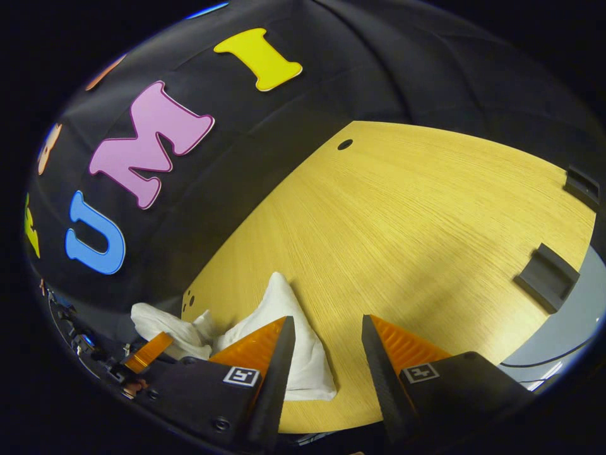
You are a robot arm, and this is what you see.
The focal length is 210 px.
Of the spot at x=255, y=224 and the trousers near x=307, y=363, nearest the camera position is the trousers near x=307, y=363.
Of the spot at x=423, y=258 and the spot at x=174, y=222, nearest the camera position is the spot at x=423, y=258.
Of the spot at x=342, y=107 and the spot at x=181, y=174, nearest the camera position is the spot at x=181, y=174.
